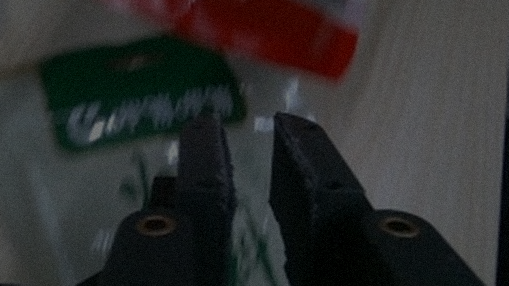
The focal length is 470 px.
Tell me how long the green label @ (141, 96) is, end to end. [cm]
I'd say 7.2 cm.
